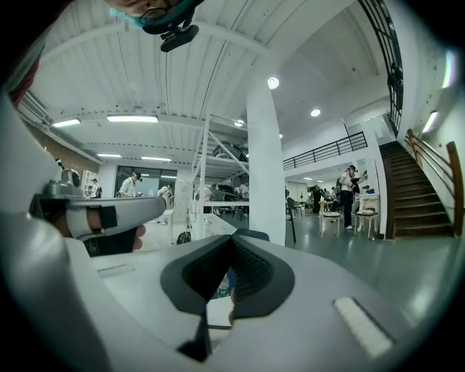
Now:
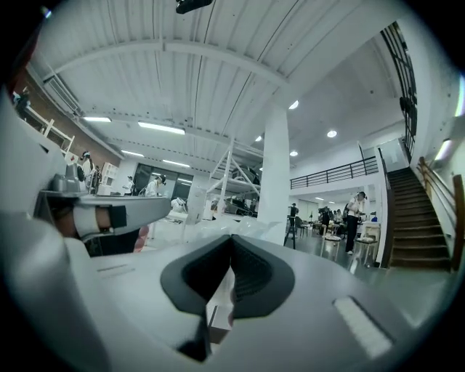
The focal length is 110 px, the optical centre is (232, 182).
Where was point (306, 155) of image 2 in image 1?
[291, 137]
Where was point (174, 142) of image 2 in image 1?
[150, 135]
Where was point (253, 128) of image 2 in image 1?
[232, 106]
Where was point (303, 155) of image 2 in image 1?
[288, 137]
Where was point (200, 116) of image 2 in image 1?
[174, 100]
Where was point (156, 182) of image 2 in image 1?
[131, 179]
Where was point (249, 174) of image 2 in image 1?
[233, 150]
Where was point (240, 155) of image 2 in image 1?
[222, 133]
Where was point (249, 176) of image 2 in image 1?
[234, 153]
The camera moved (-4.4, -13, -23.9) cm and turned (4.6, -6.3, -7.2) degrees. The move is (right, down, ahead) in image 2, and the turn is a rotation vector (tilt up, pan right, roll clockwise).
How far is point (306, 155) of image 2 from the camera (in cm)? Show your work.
Same point in image 1: (291, 137)
Lens distortion: too large to triangulate
Depth: about 652.5 cm
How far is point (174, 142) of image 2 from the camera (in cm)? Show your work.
Same point in image 1: (150, 135)
Lens distortion: too large to triangulate
Depth: about 350.6 cm
